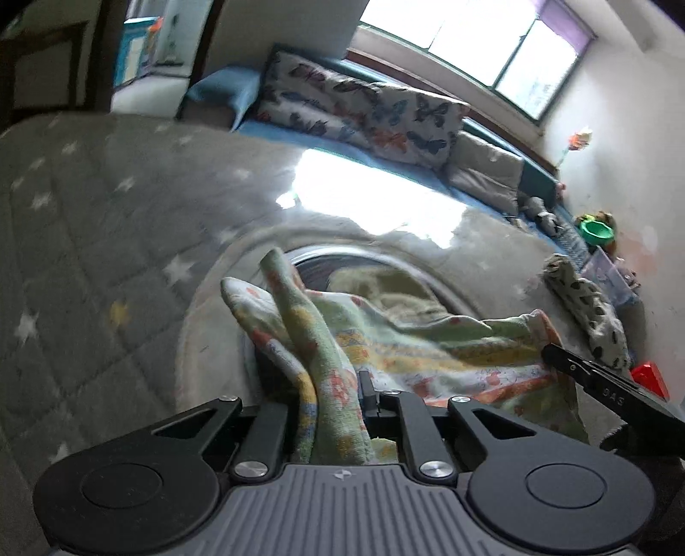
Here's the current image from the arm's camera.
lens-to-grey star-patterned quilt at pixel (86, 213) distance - 21.0 centimeters
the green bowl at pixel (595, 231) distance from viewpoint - 172.1 centimeters
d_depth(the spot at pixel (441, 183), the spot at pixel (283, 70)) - 35.5 centimeters
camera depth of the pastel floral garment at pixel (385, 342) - 23.5 centimeters
